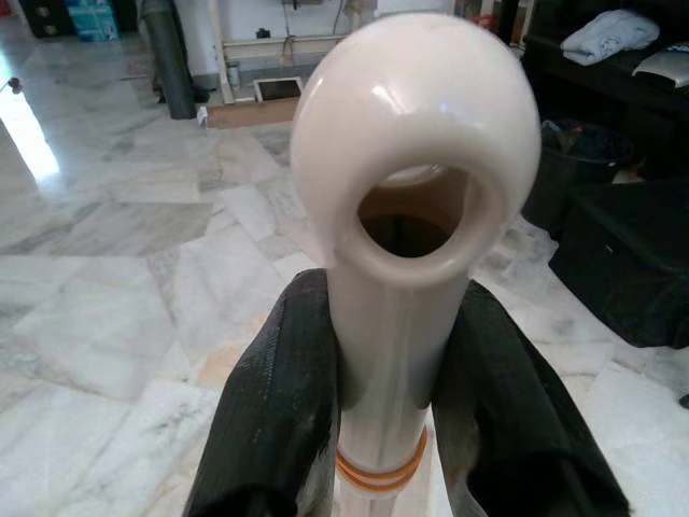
Compute the depth of the surface at (25, 249) in camera coordinates. Measure in mm. -> The z-distance from the camera to the surface at (25, 249) is 1279 millimetres.
If I'm looking through this camera, how far away is the surface at (92, 221)? Measure in mm. -> Measured from the camera, the surface at (92, 221) is 1392 millimetres away.
How far from the camera would you say the surface at (378, 476) is? Measure in mm. -> The surface at (378, 476) has a depth from the camera of 103 millimetres.
Depth of the surface at (623, 354) from the viewer? Measure in mm. -> The camera sees the surface at (623, 354) at a depth of 995 millimetres.
Tell me the distance between the camera and the surface at (584, 45). Measure in mm. -> In this image, the depth of the surface at (584, 45) is roughly 1305 millimetres.
Give the depth of the surface at (52, 319) relative to the camera. Measure in mm. -> From where the picture was taken, the surface at (52, 319) is about 1068 millimetres away.
From where this photo was taken, how far away is the surface at (570, 326)? Measure in mm. -> The surface at (570, 326) sits 1056 millimetres from the camera.
